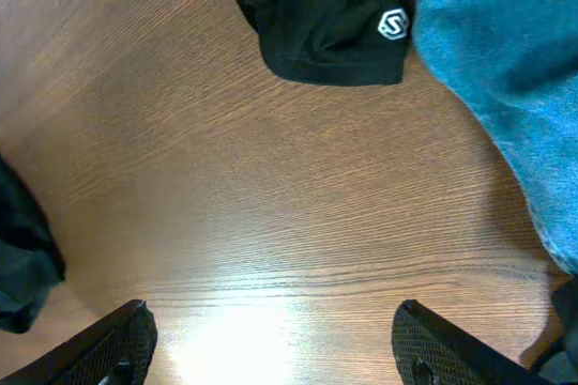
Need the left-right offset of the black garment seen at 333,41 wrt the fingertips.
Options: left by 3.8 cm | right by 3.8 cm
right by 3.8 cm
Tool frame: the black garment seen at 333,41's up/down offset from the tool axis?
Options: up by 6.7 cm | down by 6.7 cm
up by 6.7 cm
Quick check: fingertips to the black garment seen at 333,41, along the approach axis, how far?
Options: 17.0 cm | 11.6 cm
17.0 cm
